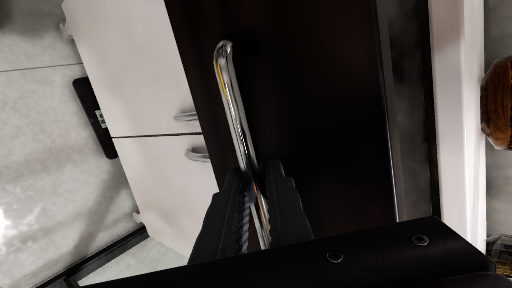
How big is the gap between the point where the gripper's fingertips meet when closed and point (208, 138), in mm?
76

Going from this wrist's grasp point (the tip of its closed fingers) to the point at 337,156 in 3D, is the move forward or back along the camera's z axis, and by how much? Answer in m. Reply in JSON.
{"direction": "back", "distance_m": 0.029}

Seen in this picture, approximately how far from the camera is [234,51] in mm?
149

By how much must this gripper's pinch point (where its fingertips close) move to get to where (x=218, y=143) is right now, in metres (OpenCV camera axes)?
(-0.035, -0.026, 0.046)

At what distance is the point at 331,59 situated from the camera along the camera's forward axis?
13.7 centimetres

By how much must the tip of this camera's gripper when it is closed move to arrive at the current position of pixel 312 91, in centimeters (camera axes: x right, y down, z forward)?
(3.3, -5.6, -3.3)

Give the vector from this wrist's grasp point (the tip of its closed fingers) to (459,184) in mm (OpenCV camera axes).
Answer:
(164, 7, 22)

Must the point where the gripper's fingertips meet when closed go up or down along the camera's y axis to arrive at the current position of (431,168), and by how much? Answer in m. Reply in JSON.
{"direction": "down", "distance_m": 0.027}

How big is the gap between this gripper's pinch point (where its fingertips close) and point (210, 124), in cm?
7.4

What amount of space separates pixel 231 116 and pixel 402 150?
37.2 centimetres

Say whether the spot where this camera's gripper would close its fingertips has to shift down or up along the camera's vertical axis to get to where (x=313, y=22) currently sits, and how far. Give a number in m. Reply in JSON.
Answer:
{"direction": "up", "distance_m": 0.091}

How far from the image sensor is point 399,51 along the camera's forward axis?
379 millimetres

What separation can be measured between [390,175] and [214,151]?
5.92 inches

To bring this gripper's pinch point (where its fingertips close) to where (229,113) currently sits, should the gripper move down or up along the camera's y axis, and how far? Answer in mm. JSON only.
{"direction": "up", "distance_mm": 44}

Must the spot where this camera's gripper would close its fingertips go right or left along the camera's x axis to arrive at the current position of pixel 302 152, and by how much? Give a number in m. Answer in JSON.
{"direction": "right", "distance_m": 0.031}

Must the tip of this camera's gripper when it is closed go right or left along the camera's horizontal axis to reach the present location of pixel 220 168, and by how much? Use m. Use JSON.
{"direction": "left", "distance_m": 0.034}

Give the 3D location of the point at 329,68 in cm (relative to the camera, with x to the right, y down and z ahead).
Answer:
(4.0, -4.1, 14.0)

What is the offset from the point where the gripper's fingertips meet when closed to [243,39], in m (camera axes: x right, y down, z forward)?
(-0.008, -0.089, -0.029)

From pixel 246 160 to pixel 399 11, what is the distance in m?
0.353

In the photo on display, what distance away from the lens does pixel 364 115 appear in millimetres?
136
